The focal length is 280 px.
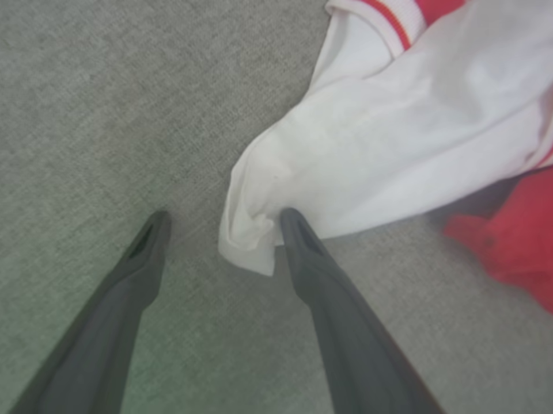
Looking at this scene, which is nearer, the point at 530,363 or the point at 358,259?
the point at 358,259

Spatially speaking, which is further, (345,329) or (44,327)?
(44,327)

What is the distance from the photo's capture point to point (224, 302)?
102 mm

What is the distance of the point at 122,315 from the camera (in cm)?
6.4

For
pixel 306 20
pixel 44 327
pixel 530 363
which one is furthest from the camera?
pixel 530 363

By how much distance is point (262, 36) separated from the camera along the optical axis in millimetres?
104

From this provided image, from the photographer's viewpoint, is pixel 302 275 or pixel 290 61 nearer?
pixel 302 275

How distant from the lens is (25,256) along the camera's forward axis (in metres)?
0.086

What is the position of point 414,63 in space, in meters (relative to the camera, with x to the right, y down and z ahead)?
(0.047, -0.049, 0.100)

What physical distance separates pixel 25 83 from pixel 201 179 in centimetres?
7.1

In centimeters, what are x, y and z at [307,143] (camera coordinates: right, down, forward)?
(1.0, -2.1, 9.7)

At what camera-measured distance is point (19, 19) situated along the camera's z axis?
0.085m

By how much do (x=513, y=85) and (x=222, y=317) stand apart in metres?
0.121

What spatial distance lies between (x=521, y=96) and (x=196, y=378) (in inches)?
5.68

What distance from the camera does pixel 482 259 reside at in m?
0.105

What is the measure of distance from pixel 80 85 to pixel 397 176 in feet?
0.373

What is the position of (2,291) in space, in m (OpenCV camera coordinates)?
(-0.094, 0.030, 0.084)

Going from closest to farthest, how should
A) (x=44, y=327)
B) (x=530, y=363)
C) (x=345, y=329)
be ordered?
(x=345, y=329)
(x=44, y=327)
(x=530, y=363)

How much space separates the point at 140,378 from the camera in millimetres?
96

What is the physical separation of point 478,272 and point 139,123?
0.493 ft

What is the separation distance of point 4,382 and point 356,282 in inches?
5.23

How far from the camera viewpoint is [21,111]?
8.5cm

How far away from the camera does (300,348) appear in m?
0.111
